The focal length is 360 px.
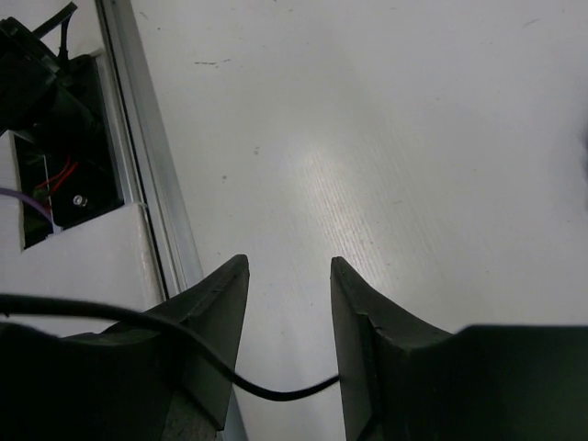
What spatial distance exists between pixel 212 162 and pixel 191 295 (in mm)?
274

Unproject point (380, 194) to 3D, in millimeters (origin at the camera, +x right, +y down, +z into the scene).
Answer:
(70, -21, 320)

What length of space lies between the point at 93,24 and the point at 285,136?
11.26 inches

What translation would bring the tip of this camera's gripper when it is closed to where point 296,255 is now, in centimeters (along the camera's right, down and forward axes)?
(0.1, 1.4, 16.5)

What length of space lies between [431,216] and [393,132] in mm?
87

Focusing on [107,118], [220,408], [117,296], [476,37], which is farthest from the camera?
[107,118]

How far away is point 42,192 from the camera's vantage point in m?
0.37

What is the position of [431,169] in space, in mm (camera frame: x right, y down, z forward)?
(115, -43, 320)

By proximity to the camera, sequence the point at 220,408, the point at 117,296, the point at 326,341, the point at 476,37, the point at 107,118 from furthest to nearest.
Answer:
the point at 107,118, the point at 476,37, the point at 117,296, the point at 326,341, the point at 220,408

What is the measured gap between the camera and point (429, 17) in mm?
368

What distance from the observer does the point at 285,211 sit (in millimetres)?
328

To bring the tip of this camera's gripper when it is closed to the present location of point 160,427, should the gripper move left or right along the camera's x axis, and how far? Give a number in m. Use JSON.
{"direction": "left", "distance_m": 0.021}

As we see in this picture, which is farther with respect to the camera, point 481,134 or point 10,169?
point 10,169

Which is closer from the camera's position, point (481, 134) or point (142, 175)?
point (481, 134)

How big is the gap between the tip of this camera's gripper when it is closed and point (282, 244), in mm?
170

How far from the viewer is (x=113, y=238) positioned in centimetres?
33.8

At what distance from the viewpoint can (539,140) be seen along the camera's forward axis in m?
0.31

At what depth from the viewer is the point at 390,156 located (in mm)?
329

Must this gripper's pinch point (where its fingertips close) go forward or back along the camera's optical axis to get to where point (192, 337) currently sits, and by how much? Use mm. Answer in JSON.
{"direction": "back", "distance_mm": 72}

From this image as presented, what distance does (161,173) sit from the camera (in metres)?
0.36

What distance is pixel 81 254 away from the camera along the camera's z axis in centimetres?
33.9

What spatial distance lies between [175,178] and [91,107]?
13.1cm

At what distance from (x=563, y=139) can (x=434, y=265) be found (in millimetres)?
161

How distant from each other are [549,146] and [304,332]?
0.27 meters

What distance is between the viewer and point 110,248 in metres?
0.34

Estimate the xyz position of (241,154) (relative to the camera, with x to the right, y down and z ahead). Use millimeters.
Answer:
(-59, -62, 352)
